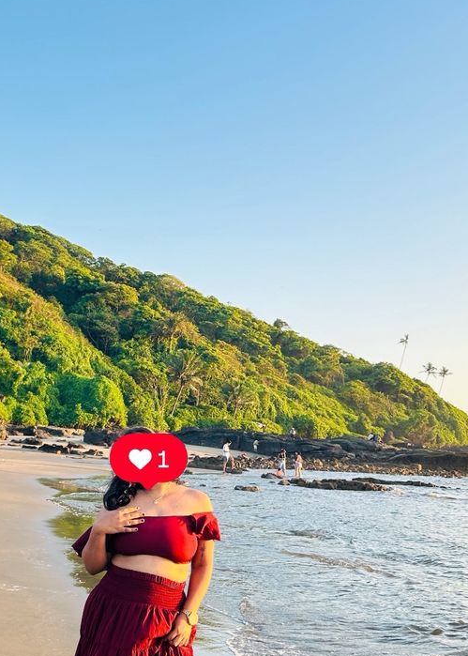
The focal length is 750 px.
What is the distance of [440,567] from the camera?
13.1m

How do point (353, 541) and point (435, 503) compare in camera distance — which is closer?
point (353, 541)

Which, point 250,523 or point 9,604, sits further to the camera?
point 250,523

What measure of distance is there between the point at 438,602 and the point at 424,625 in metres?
1.60

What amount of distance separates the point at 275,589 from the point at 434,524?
44.9ft

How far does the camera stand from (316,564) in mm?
12064

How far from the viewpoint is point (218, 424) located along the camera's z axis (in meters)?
68.5

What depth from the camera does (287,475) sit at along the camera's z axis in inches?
1695

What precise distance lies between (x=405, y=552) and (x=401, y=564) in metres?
1.84

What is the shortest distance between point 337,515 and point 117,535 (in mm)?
19793

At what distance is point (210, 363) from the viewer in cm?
7565

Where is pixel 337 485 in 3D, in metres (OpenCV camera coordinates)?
(4.85, 7.42, 35.05)

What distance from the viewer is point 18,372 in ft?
166

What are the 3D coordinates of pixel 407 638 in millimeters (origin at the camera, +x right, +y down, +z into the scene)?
(1760, 3148, 7473)

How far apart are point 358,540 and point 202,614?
9.46 meters

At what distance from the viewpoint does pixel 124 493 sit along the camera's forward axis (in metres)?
3.12

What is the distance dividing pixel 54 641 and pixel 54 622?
1.79 ft

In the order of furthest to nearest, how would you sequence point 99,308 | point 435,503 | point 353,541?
point 99,308 → point 435,503 → point 353,541

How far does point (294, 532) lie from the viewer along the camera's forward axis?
16.6 m

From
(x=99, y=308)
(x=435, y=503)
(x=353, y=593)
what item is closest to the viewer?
(x=353, y=593)

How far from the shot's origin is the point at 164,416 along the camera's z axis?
64.7 m

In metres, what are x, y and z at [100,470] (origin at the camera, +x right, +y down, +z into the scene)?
(-5.44, 5.83, 30.40)

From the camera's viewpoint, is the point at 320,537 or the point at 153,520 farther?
the point at 320,537
